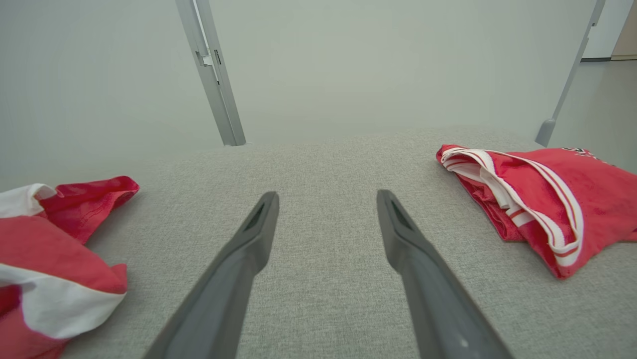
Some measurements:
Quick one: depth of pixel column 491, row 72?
26.0 inches.
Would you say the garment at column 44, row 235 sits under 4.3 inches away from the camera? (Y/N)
N.
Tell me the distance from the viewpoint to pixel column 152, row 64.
25.2 inches.
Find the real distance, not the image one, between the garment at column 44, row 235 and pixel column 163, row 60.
24.7 inches.
